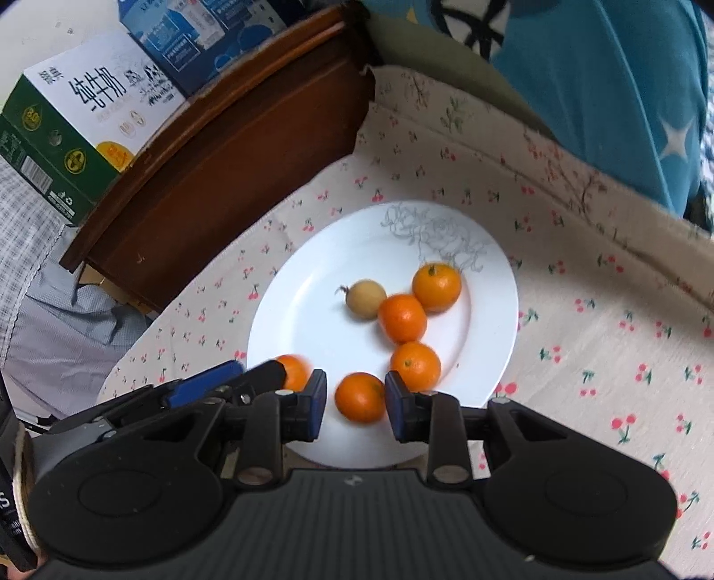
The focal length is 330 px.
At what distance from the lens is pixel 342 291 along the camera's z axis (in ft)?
0.85

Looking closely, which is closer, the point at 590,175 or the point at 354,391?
the point at 590,175

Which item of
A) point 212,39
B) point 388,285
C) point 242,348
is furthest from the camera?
point 212,39

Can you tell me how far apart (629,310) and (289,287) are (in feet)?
0.84

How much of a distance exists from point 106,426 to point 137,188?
0.28 metres

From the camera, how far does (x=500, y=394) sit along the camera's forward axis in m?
0.17

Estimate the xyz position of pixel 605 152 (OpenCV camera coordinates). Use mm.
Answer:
(115, -67, 107)

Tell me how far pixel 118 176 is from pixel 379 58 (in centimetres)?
31.8

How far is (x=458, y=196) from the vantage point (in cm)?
25.4

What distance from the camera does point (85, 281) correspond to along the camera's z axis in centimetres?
51.4

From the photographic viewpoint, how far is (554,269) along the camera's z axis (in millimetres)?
184

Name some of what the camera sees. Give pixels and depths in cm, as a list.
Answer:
- cherry-print bedsheet (603,339): 14.7 cm
- white plate (313,321): 25.8 cm

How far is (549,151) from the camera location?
0.474ft

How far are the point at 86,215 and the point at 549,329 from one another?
18.85 inches

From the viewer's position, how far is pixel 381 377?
8.13 inches

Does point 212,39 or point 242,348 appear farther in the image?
point 212,39

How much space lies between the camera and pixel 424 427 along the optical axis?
9.6 cm

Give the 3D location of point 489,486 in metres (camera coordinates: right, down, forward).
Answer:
(0.025, 0.035, 0.051)
